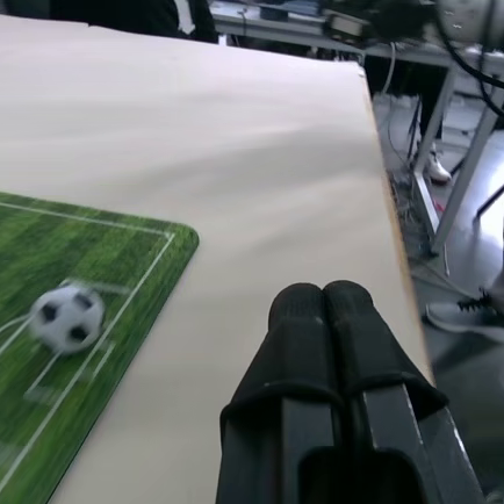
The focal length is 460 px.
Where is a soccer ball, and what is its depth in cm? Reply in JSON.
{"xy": [66, 316], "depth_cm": 15.6}
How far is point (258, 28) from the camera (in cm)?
106.3
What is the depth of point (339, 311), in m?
0.083
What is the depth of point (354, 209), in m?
0.280
